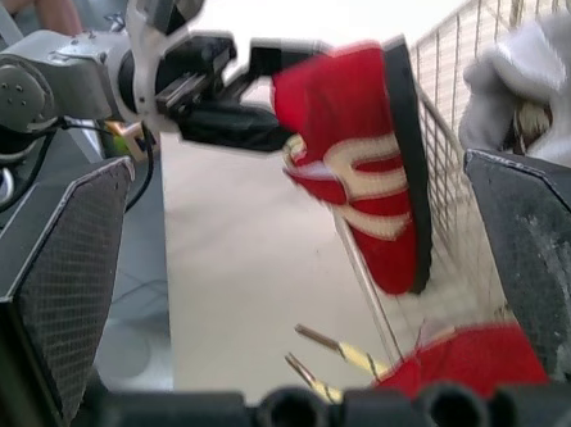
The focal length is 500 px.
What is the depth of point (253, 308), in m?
0.363
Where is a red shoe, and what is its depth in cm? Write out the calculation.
Position in the image: (350, 99)
Opposite edges: (301, 184), (424, 162)
Size in pixels = √((424 - 301)² + (184 - 162)²) = 125 px
Physical size ≈ 5.9 cm
Depth = focal length × physical size / size in pixels = 500 × 5.9 / 125 = 23.6 cm
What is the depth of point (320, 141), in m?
0.230
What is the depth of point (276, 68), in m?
0.336
